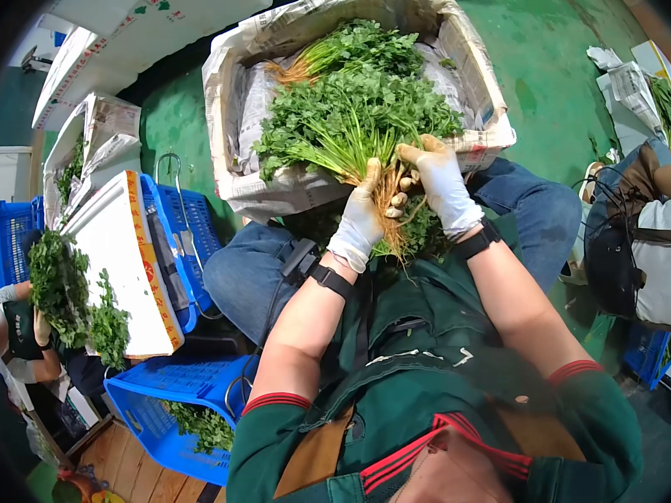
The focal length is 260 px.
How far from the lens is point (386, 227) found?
0.377 metres

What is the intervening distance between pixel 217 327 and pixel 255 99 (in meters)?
0.720

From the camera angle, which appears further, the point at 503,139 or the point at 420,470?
the point at 503,139

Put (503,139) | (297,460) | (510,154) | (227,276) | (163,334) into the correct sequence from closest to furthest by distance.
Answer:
(297,460) → (227,276) → (503,139) → (163,334) → (510,154)

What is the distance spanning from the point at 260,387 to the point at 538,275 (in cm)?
42.9

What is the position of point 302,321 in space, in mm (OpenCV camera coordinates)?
(-43, 91, 326)

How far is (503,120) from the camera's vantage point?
0.378 m

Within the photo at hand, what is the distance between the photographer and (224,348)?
1.204 m

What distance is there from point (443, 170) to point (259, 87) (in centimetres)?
49.0

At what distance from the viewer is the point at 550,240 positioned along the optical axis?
29.7cm

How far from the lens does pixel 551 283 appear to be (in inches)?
12.44

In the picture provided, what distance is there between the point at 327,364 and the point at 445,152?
1.157ft

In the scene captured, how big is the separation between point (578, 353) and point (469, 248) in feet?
0.630

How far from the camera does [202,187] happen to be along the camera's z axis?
0.816 m

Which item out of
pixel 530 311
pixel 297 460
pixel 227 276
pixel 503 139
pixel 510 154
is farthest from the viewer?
pixel 510 154

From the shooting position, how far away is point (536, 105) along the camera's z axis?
59.1 centimetres

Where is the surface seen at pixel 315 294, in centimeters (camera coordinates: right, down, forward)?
(-2.7, 5.7, 34.2)

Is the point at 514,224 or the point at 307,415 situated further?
the point at 514,224

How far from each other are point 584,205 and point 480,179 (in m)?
0.397

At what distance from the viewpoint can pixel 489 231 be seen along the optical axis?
0.899 ft

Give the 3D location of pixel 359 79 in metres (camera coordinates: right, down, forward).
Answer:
(0.038, -0.312, 0.392)

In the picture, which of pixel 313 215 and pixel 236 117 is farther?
pixel 313 215

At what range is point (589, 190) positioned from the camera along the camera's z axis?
1.844 ft
